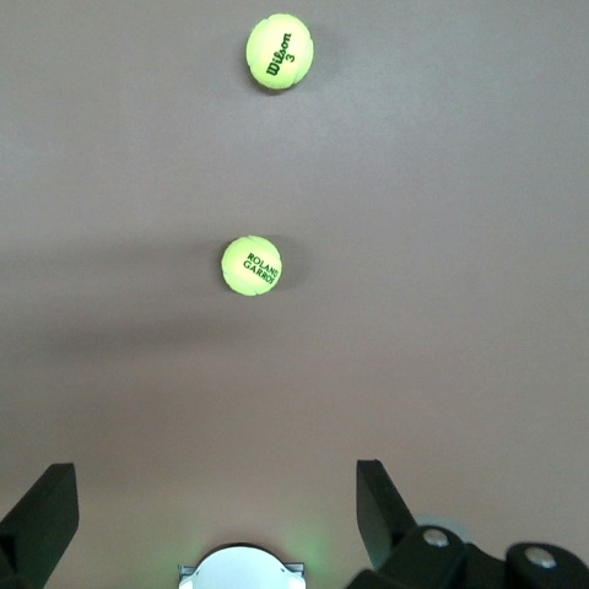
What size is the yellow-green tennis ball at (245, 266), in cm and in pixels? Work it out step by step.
True size ≈ 6.7 cm
Edge pixels: (222, 271), (280, 259)
Size in pixels = √((280 − 222)² + (271 − 259)²) = 59 px
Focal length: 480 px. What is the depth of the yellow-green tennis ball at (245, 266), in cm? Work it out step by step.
Distance from the camera = focal length × true size / size in pixels = 480 × 6.7 / 59 = 54.5 cm
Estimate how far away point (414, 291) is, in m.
0.587
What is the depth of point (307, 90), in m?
0.527
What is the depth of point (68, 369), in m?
0.625
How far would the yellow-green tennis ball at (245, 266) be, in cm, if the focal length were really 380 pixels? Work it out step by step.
Distance from the camera = focal length × true size / size in pixels = 380 × 6.7 / 59 = 43.2 cm
